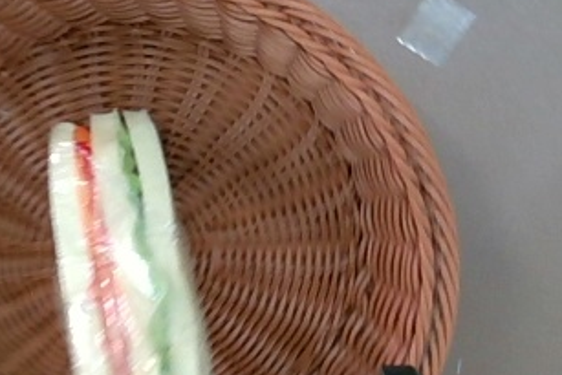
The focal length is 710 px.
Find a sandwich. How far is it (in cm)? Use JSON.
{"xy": [125, 291], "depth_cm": 27.4}
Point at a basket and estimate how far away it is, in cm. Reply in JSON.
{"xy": [323, 202], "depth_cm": 33.2}
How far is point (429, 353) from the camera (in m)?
0.29
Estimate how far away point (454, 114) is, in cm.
34.0
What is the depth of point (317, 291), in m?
0.34
